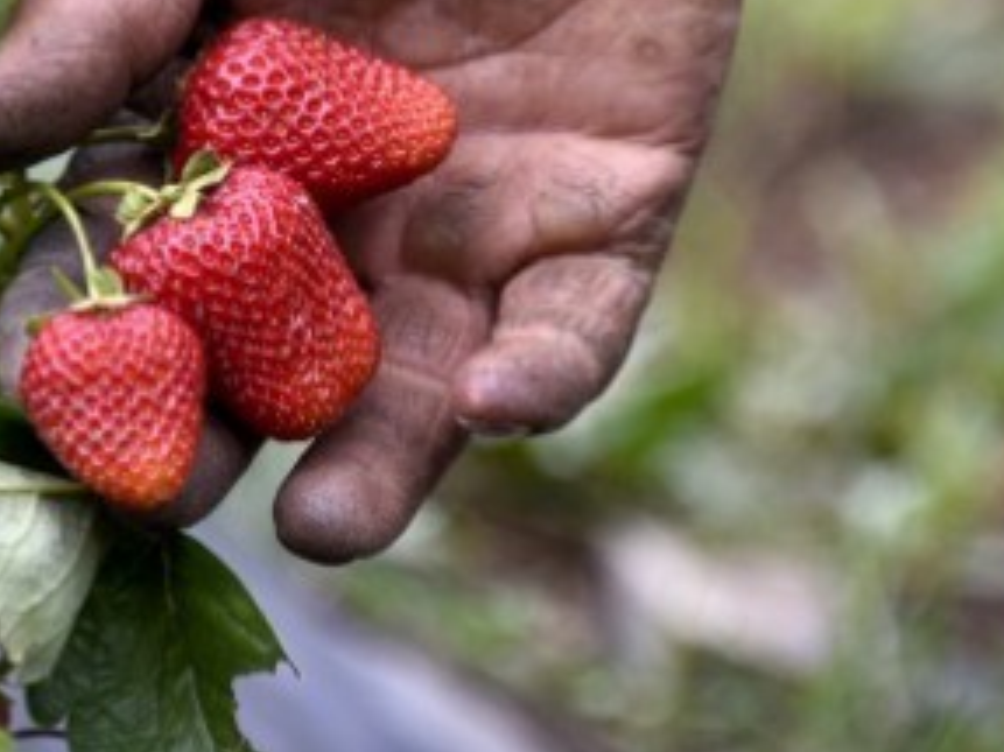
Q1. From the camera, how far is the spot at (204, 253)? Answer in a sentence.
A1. The spot at (204, 253) lies at roughly 534 millimeters from the camera.

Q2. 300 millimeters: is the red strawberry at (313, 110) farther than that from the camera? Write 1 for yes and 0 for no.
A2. 1

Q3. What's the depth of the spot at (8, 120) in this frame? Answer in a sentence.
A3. The estimated depth of the spot at (8, 120) from the camera is 526 millimeters.

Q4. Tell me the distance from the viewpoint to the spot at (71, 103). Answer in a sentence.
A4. From the viewpoint of this photo, the spot at (71, 103) is 534 millimeters away.

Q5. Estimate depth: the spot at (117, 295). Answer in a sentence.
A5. The spot at (117, 295) appears at a camera distance of 529 millimeters.

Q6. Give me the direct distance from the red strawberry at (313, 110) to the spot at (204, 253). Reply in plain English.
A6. Straight-line distance, the red strawberry at (313, 110) to the spot at (204, 253): 32 millimeters.

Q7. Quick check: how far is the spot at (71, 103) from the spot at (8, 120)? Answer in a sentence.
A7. Measured in 3D, the distance from the spot at (71, 103) to the spot at (8, 120) is 11 millimeters.

